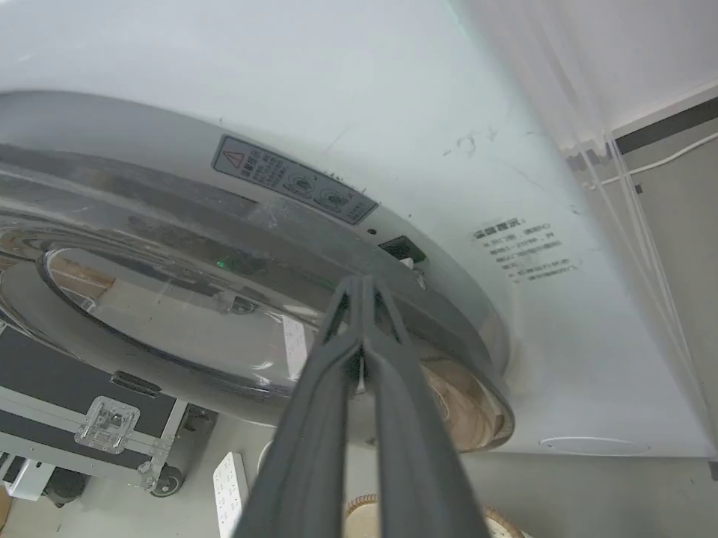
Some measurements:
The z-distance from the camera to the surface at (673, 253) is 55.9 cm.
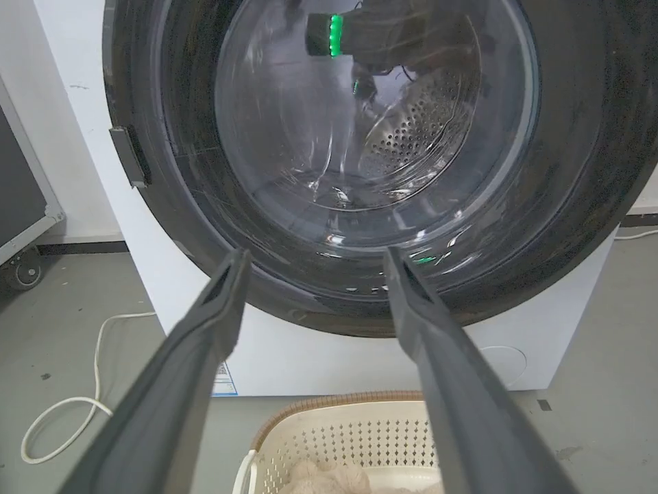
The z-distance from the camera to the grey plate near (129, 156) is 31.0 cm.
